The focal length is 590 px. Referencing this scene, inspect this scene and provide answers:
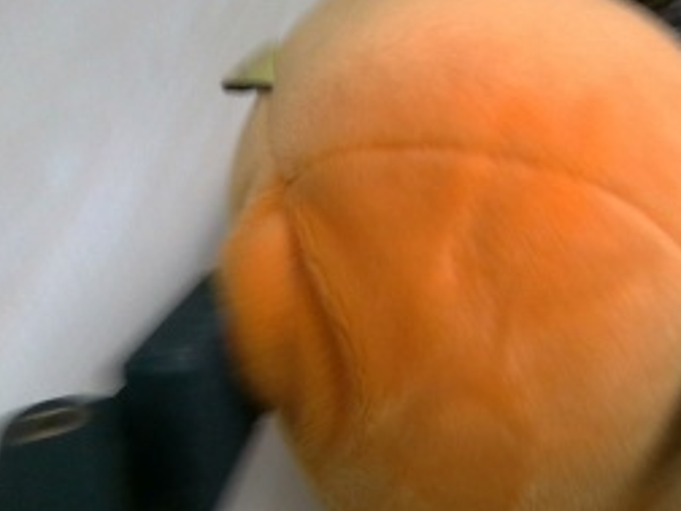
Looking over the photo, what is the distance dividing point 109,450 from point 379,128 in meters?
0.047

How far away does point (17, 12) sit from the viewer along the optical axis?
8.80 inches

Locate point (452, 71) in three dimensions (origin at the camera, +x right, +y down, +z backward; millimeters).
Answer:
(14, -22, -70)

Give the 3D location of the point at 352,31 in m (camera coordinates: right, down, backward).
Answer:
(0.002, -0.029, -0.077)

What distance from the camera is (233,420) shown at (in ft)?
0.264

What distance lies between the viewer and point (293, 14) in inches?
9.57

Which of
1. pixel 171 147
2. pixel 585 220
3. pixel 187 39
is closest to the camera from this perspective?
pixel 585 220

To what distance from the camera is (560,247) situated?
0.218ft

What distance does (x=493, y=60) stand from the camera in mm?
69

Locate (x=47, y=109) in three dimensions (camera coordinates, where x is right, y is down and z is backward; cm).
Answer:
(-9.3, -4.7, -20.2)

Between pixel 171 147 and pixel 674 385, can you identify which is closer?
pixel 674 385

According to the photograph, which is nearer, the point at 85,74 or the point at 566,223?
the point at 566,223

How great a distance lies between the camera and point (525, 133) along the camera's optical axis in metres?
0.067

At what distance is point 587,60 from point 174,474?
70mm

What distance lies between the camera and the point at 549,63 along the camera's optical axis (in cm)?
6.8

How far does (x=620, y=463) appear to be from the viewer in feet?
0.231

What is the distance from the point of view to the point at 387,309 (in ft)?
0.241

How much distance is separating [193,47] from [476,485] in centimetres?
19.8

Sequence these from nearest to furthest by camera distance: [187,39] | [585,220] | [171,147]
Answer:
1. [585,220]
2. [171,147]
3. [187,39]

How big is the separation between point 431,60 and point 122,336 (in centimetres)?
12.4

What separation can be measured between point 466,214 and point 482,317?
0.50 inches

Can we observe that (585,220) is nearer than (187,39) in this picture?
Yes

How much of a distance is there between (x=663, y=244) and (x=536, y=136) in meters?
0.021
